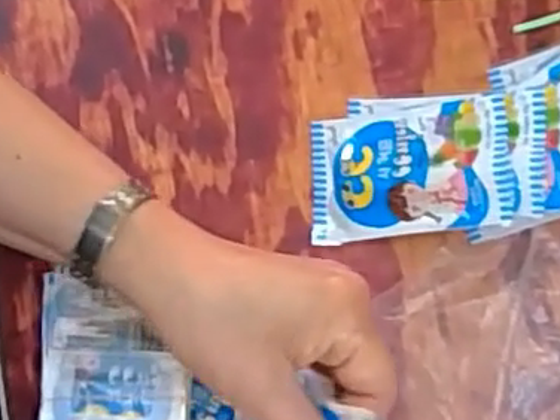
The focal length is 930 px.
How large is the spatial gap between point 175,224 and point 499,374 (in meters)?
0.20

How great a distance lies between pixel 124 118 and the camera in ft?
1.65

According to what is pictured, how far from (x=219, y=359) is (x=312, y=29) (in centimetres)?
22.1

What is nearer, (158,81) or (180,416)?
(180,416)

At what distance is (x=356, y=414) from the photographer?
0.35m

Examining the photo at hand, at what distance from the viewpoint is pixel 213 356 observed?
36.2cm

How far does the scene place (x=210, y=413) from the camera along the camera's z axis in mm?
471

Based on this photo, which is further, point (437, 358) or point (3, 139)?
point (437, 358)

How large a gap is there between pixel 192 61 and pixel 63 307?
15.0 cm

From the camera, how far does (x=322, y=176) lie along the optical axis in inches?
19.38

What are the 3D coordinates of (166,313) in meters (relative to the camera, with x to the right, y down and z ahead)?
(-0.044, 0.040, 0.363)

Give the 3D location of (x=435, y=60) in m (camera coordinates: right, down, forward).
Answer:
(0.085, -0.082, 0.511)

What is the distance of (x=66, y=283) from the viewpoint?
0.47 meters

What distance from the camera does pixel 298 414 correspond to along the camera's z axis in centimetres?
35.9

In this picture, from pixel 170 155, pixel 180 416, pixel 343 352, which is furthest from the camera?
pixel 170 155

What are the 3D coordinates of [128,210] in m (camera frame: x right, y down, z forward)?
(-0.059, 0.000, 0.362)

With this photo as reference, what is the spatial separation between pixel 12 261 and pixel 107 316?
0.07 m

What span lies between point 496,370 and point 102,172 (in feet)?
0.75

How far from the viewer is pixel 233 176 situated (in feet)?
1.63

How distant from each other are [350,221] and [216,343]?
0.14 metres

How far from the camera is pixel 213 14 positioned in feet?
1.68

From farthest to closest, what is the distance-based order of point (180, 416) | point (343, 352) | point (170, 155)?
1. point (170, 155)
2. point (180, 416)
3. point (343, 352)

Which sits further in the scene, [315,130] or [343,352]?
[315,130]
